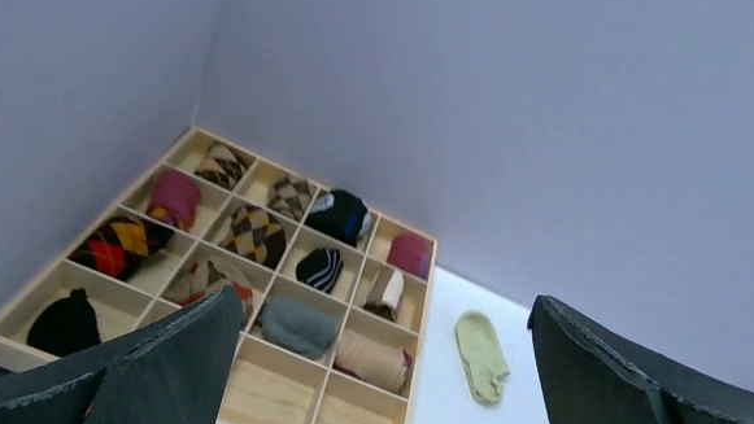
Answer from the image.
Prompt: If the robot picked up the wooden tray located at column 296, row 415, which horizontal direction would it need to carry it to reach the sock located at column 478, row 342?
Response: Right

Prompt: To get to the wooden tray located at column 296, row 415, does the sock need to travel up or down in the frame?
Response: Down

